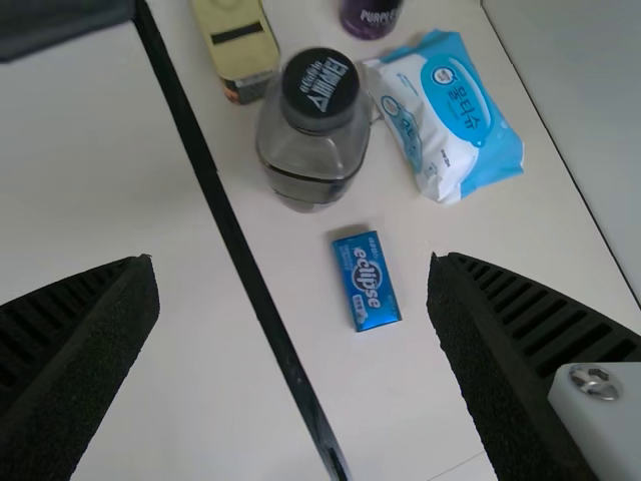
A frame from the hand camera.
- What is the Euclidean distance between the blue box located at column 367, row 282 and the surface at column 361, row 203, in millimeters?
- 75 mm
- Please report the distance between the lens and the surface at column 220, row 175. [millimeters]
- 352 mm
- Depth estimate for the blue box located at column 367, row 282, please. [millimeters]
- 322 mm
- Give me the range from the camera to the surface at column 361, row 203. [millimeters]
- 356 mm
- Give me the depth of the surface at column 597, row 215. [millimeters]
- 371 mm
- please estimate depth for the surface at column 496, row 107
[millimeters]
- 332 mm
